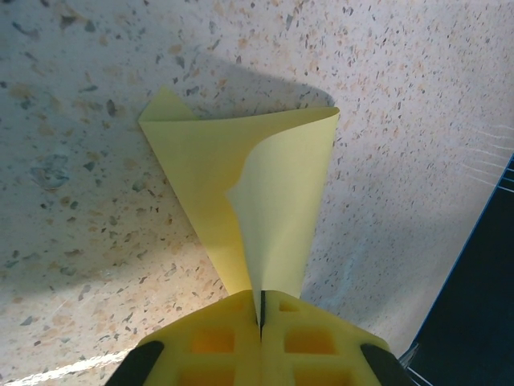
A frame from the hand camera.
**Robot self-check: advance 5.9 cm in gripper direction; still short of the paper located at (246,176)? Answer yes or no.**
no

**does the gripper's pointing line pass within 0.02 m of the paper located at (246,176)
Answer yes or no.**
no

